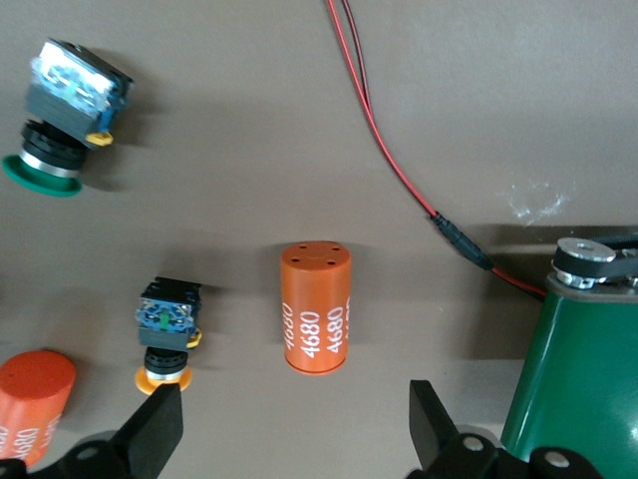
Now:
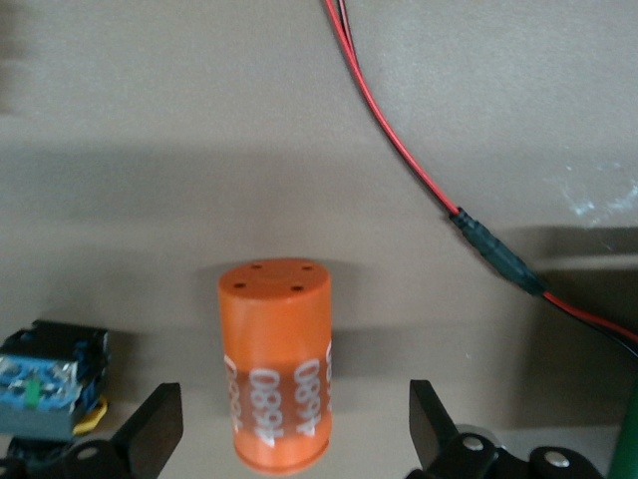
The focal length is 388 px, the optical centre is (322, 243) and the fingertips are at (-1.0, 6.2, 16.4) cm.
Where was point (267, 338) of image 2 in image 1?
[312, 293]
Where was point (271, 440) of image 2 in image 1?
[311, 353]
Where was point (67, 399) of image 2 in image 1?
[184, 326]
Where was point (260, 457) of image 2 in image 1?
[303, 364]
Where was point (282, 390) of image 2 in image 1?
[320, 324]
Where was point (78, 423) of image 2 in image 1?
[188, 342]
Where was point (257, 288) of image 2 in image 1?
[306, 262]
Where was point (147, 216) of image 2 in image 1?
[231, 212]
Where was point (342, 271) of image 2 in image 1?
[358, 250]
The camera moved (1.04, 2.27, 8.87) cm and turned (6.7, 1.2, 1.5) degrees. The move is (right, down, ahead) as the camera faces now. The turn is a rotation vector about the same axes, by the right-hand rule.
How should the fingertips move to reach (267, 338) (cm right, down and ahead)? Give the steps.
Match in image 1: (312, 293)
Lens distortion: small
Without the rotation = (312, 293) rotated by (-6.7, -1.2, -1.5) degrees = (305, 340)
Shift in x = 305 - 267 = 38 px
Pixels from centre = 305 - 322 = -17 px
Depth = (focal length * move right - pixels from centre * move ahead) / shift = (388 * 1.04 - (-17) * 8.87) / 38 = (403.52 - (-150.79)) / 38 = 554.31 / 38 = 14.6 cm
Right of the camera = (x - centre x) * depth / focal length = (267 - 322) * 14.6 / 388 = -2.1 cm
Down from the camera = (y - centre y) * depth / focal length = (338 - 243) * 14.6 / 388 = 3.6 cm
From the fingertips = (right, down, depth) - fingertips = (-2.1, 3.6, 14.6) - (-1.0, 6.2, 16.4) = (-1.1, -2.6, -1.8) cm
Would closing now pinch that exact spot? no
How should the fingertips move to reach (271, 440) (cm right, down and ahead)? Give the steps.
Match in image 1: (311, 353)
Lens distortion: small
Without the rotation = (311, 353) rotated by (-6.7, -1.2, -1.5) degrees = (306, 404)
Shift in y = 404 - 440 = -36 px
Pixels from centre = 404 - 243 = 161 px
Depth = (focal length * move down - pixels from centre * move ahead) / shift = (388 * 2.27 - 161 * 8.87) / (-36) = (880.76 - 1428.07) / (-36) = -547.31 / (-36) = 15.2 cm
Right of the camera = (x - centre x) * depth / focal length = (271 - 322) * 15.2 / 388 = -2.0 cm
Down from the camera = (y - centre y) * depth / focal length = (440 - 243) * 15.2 / 388 = 7.7 cm
From the fingertips = (right, down, depth) - fingertips = (-2.0, 7.7, 15.2) - (-1.0, 6.2, 16.4) = (-1.0, 1.5, -1.2) cm
Would closing now pinch that exact spot? maybe
